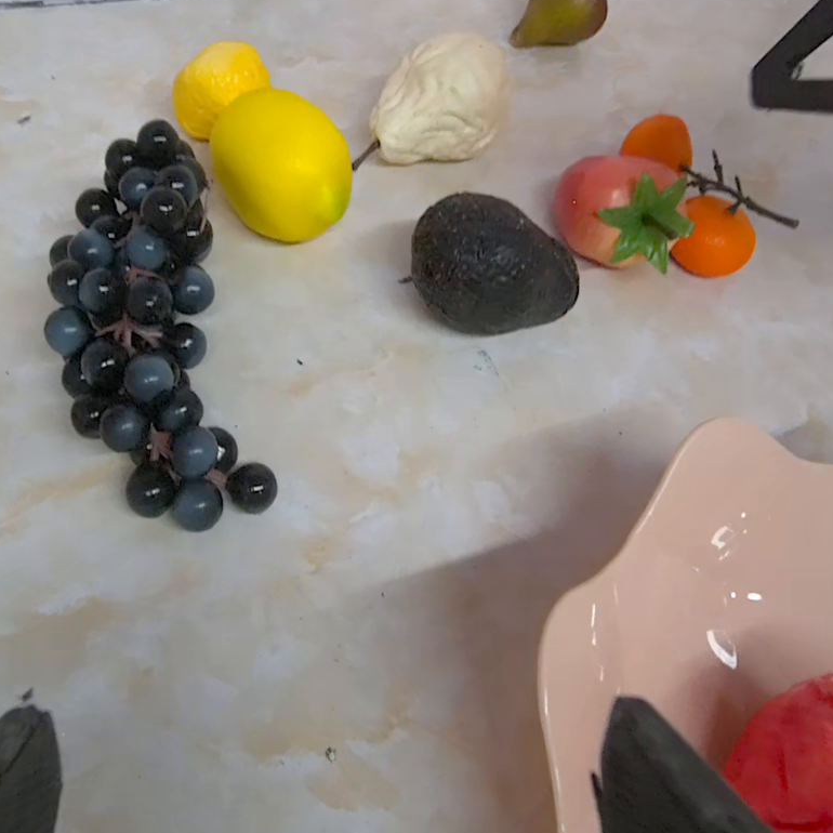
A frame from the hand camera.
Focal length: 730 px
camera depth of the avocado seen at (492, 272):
30.9 cm
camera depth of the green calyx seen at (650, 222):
35.3 cm
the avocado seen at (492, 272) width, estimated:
7.7 cm
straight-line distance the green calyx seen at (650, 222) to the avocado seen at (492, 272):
10.1 cm
